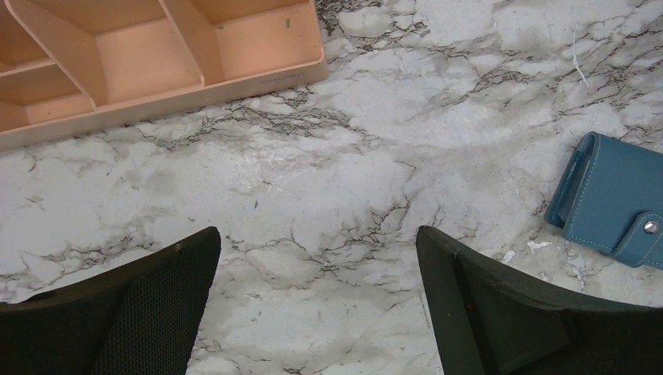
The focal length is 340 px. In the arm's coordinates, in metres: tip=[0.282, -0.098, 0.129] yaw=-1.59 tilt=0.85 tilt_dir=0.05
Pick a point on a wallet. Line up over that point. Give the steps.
Wallet: at (606, 205)
Going straight down, the gripper lands at: (334, 210)
Error right in the image ≈ 0.190 m
Error up in the image ≈ 0.008 m
Image right, in the arm's axes = (cos(yaw), sin(yaw)) = (cos(-1.59), sin(-1.59)) = (-0.019, -1.000)
Image up, in the arm's axes = (-sin(yaw), cos(yaw)) = (1.000, -0.019)
Move = error right · image right + error up · image up = 0.190 · (-0.019, -1.000) + 0.008 · (1.000, -0.019) = (0.004, -0.190) m
Target = tip + move = (0.282, -0.098) + (0.004, -0.190) = (0.286, -0.288) m
Distance to move = √(0.004² + (-0.190)²) = 0.190 m
Lined up before moving (within 0.02 m)? 0.190 ≥ 0.02, so no
